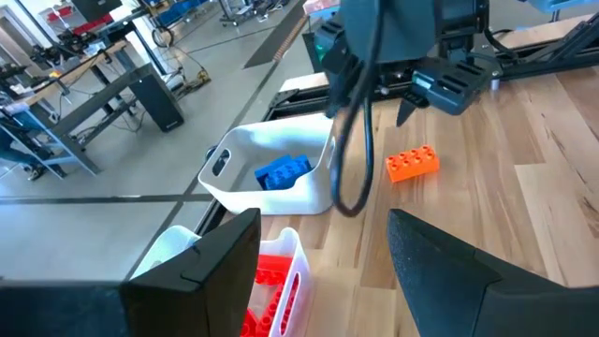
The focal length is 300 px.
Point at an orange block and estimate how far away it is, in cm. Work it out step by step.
Pixel: (415, 163)
Edge pixels: (387, 171), (437, 156)
Size in the image = √((437 - 387)² + (171 - 156)²) = 52 px
Real size ≈ 6.5 cm
Depth = focal length × real size / size in the image = 300 × 6.5 / 52 = 37.5 cm
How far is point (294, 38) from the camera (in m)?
3.72
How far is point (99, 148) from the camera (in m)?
3.34
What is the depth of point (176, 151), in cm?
264.3
